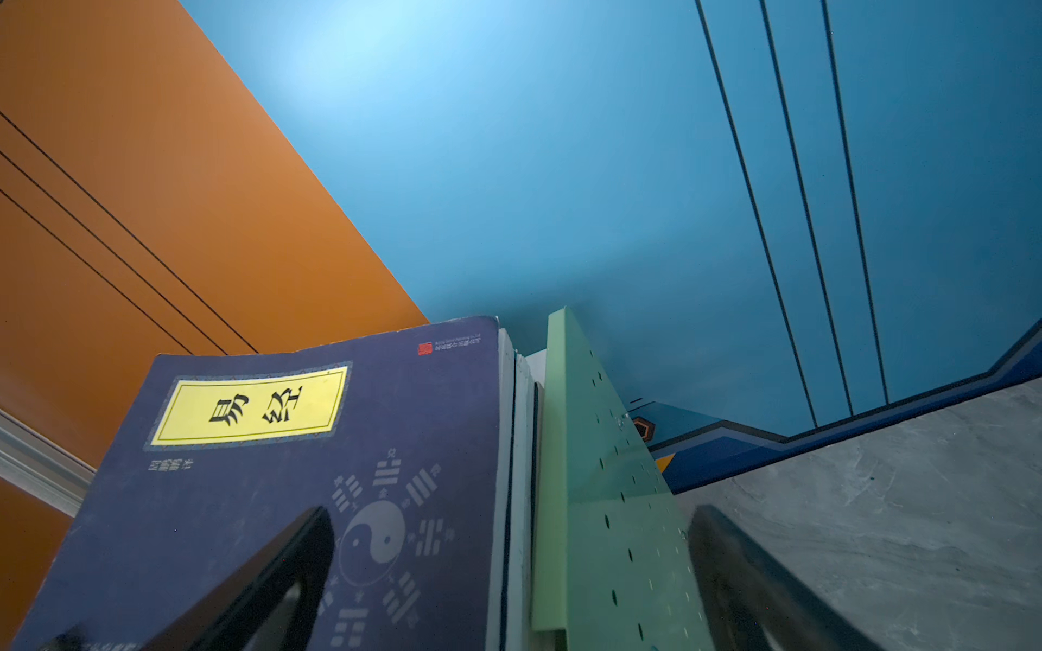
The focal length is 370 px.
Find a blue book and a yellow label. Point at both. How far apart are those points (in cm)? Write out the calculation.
Blue book: at (385, 428), depth ≈ 16.9 cm
Yellow label: at (291, 405), depth ≈ 18.4 cm
Difference in the image plane ≈ 5.3 cm
Depth difference = 18.4 − 16.9 = 1.5 cm
Distance = √(difference in the image plane² + depth difference²) = √(5.3² + 1.5²) = 5.5 cm
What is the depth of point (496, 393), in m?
0.158
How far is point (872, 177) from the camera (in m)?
0.304
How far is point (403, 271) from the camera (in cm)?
37.1
